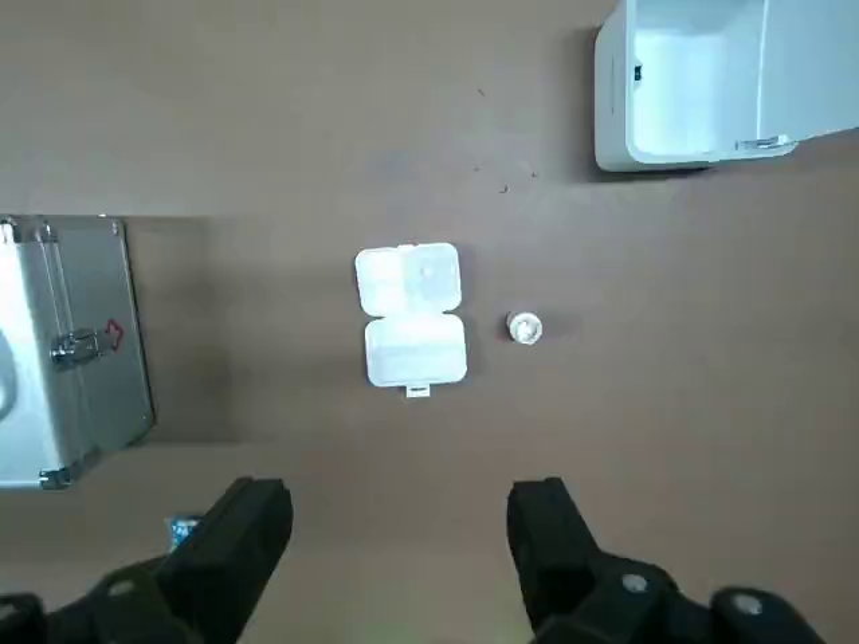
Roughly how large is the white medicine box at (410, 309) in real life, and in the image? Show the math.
Actual span ≈ 16.4 cm
Endpoints: (405, 245), (418, 396)
Span in pixels = √((418 − 405)² + (396 − 245)²) = 152 px
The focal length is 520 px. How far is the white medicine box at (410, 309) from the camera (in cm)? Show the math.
Distance = focal length × actual span / span in pixels = 520 × 16.4 / 152 = 56.1 cm
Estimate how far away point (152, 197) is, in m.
0.570
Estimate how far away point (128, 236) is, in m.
0.579
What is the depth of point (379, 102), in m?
0.546
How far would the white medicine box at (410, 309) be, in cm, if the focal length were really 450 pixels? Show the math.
Distance = focal length × actual span / span in pixels = 450 × 16.4 / 152 = 48.6 cm
